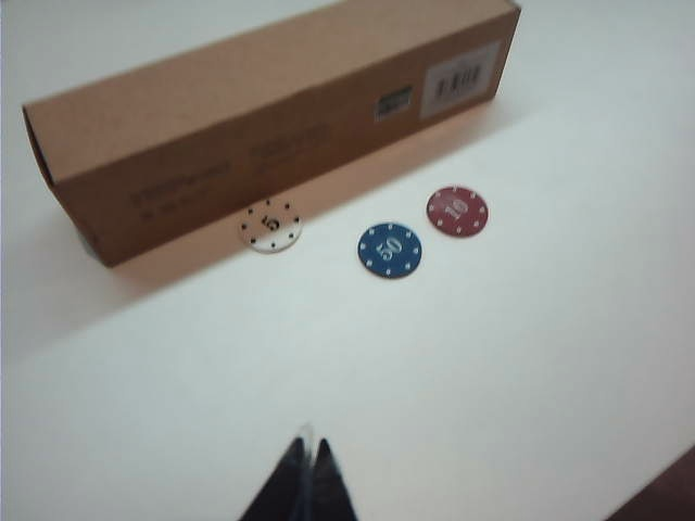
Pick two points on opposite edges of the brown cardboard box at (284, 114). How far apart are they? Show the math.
Physical size ≈ 28.9 cm
Opposite edges: (51, 190), (511, 41)
Apparent size = √((511 − 51)² + (190 − 41)²) = 484 px
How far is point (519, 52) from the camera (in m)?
0.400
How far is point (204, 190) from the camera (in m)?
0.279
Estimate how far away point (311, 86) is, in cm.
26.9
